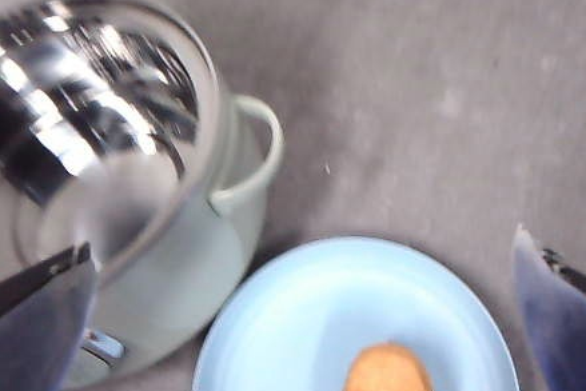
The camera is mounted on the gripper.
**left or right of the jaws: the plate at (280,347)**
left

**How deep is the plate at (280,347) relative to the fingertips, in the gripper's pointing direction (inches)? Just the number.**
8.5

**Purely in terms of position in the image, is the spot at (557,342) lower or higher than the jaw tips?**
lower

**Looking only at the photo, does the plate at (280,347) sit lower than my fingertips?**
yes

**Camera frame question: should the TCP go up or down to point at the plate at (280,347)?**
down

